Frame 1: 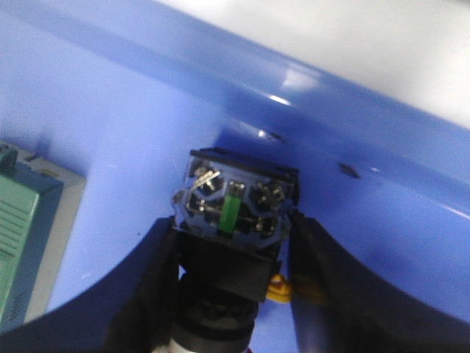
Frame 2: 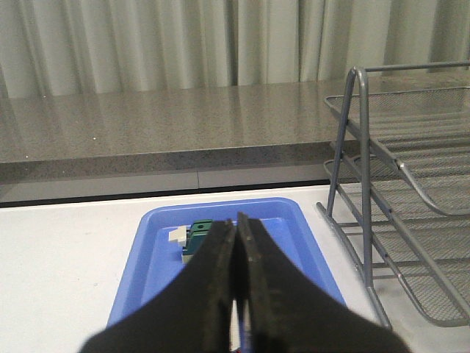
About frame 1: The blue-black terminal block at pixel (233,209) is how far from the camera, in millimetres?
Roughly 109 millimetres.

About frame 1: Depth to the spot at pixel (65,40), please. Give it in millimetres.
Depth: 152 millimetres.

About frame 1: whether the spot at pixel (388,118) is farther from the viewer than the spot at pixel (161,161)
nope

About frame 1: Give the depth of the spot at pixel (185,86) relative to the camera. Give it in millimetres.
Somewhere near 144 millimetres.

